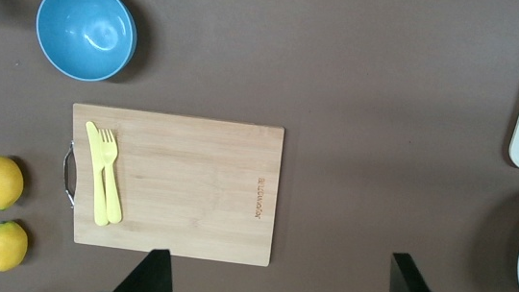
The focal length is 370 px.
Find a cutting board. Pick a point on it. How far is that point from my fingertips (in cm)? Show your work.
Where the fingertips would meet: pixel (281, 273), depth ≈ 16.4 cm
Cutting board: pixel (198, 177), depth ≈ 59.4 cm
Ahead = object depth − fingertip depth = 59.4 − 16.4 = 43.0 cm
Right of the fingertips ≈ -15.9 cm
Down from the fingertips ≈ 0.9 cm
Total distance = √(ahead² + right² + down²) = √(43.0² + (-15.9)² + 0.9²) = 45.9 cm
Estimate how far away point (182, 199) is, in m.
0.602
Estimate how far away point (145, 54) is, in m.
0.569
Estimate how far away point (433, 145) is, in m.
0.596
